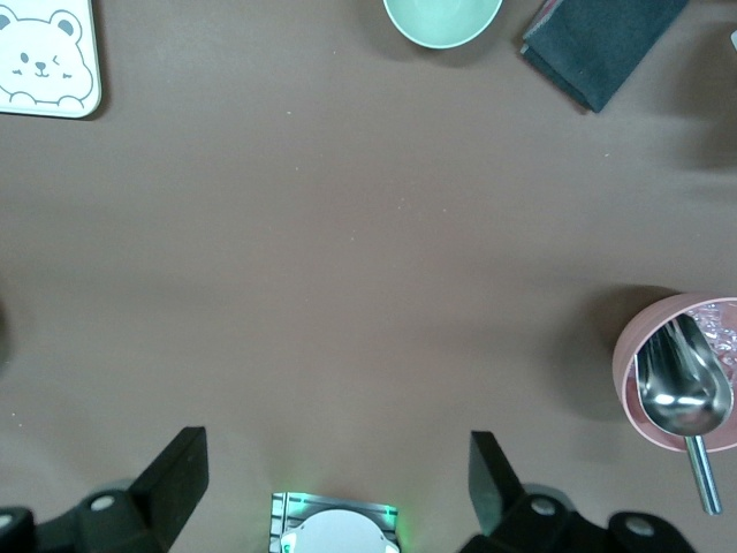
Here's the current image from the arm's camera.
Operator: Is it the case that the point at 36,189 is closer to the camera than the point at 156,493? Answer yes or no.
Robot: no
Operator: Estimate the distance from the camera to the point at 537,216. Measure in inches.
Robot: 21.1 in
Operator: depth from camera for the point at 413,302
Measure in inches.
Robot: 22.7 in
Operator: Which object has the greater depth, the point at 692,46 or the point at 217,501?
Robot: the point at 217,501
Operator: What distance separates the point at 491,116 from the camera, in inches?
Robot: 19.8 in
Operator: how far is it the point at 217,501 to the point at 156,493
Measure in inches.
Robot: 26.9 in
